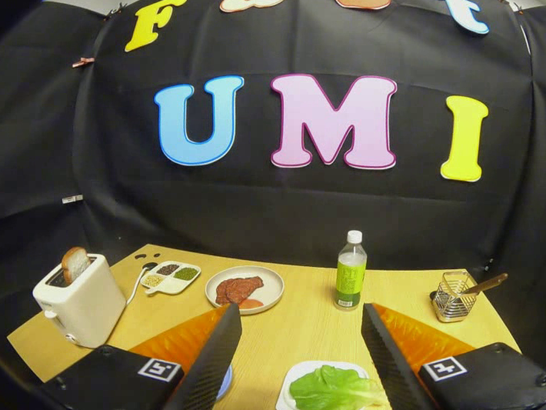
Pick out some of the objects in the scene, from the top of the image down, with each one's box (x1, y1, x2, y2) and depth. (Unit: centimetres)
- colorful letter sign: [271, 74, 397, 169], 65.7 cm
- colorful letter sign: [155, 75, 244, 166], 69.8 cm
- colorful letter sign: [441, 95, 488, 182], 62.1 cm
- green bottle: [335, 230, 367, 310], 49.5 cm
- white tray: [141, 261, 201, 295], 59.2 cm
- white round plate: [205, 265, 285, 315], 61.6 cm
- metal wire basket: [431, 270, 478, 322], 42.5 cm
- brown meat: [216, 276, 263, 305], 57.6 cm

